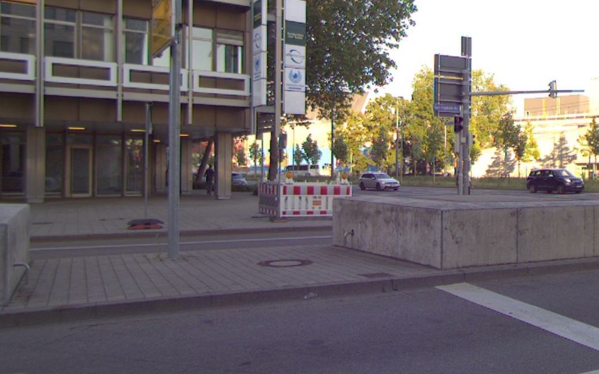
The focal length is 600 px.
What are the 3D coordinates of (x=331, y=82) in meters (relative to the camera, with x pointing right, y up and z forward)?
(2.63, 8.01, 47.98)

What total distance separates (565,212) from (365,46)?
28248 mm

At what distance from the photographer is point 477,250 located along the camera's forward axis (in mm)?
7661

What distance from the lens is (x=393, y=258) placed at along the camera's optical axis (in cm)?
839

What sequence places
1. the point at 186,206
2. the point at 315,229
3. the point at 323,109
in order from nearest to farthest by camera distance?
the point at 315,229, the point at 186,206, the point at 323,109

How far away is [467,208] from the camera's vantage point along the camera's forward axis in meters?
7.58

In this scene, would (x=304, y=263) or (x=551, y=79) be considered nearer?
(x=304, y=263)

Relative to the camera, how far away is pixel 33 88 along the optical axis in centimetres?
2271

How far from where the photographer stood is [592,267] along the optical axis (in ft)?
25.2

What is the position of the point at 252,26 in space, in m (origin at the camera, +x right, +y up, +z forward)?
(-1.81, 6.25, 24.98)

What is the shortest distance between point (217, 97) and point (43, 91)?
6.02 meters

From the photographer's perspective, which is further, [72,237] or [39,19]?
[39,19]

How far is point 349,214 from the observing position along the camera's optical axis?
10066 mm

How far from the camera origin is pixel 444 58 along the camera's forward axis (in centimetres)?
2705

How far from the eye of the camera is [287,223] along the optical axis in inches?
643

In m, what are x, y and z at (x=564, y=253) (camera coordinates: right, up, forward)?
(3.78, -0.94, 8.14)

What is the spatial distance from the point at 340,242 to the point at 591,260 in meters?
4.19

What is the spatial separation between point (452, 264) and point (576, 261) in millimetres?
1880

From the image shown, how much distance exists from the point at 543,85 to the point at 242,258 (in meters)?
24.7

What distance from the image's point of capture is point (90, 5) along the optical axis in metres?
24.3

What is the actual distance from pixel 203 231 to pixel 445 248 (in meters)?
9.04

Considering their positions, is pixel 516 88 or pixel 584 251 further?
pixel 516 88

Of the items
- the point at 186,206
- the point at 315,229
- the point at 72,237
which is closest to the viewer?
the point at 72,237
